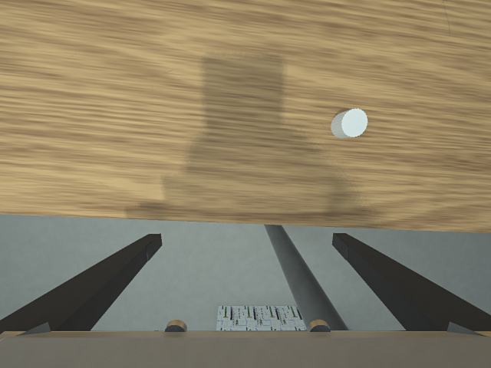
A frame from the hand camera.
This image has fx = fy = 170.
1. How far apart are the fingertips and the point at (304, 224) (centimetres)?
4.4 cm.
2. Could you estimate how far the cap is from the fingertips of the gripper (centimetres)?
9.3 cm.
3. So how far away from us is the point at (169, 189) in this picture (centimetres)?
11.0 cm.
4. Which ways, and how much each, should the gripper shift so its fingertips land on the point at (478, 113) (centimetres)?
15.7 cm right; 8.0 cm up; 2.4 cm forward.
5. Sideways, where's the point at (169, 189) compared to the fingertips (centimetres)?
5.0 cm left.
